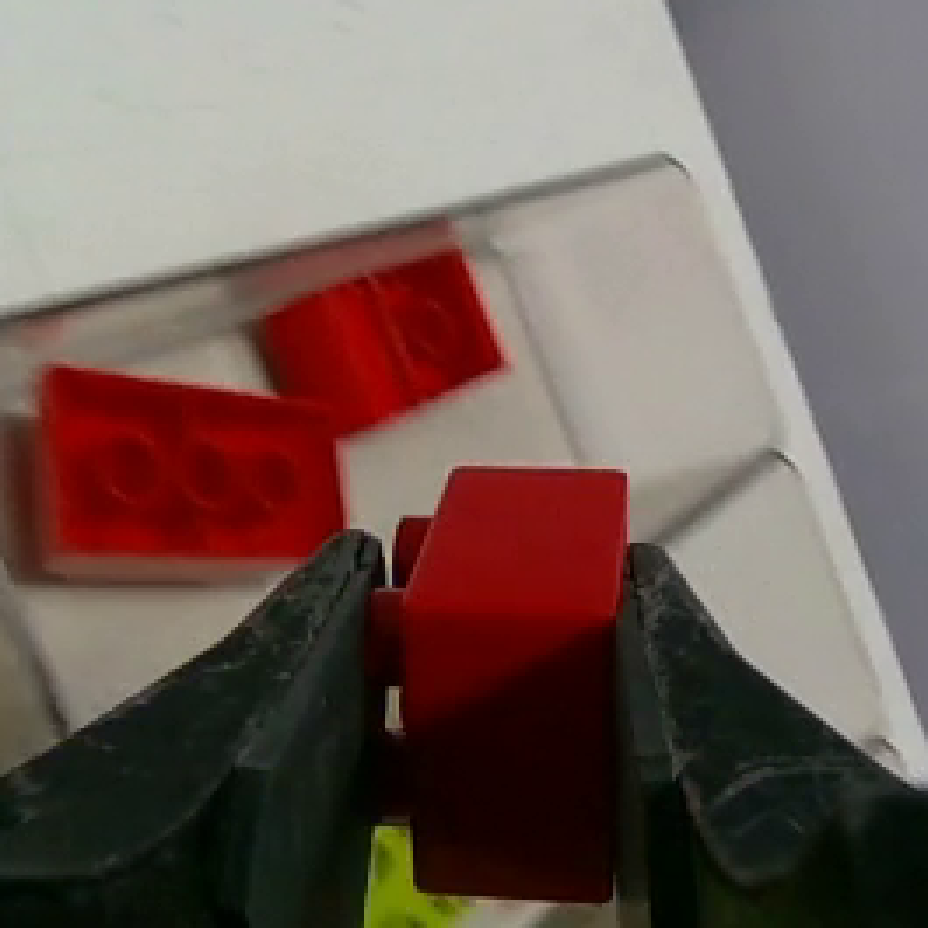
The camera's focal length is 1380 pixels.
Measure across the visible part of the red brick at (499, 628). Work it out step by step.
Physical size ≈ 4.2 cm
Opposite edges: (487, 898), (507, 471)
Size in the image = √((507 - 487)² + (898 - 471)²) = 427 px
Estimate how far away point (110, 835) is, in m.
0.071
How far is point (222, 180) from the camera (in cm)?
29.9
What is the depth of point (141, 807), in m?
0.077
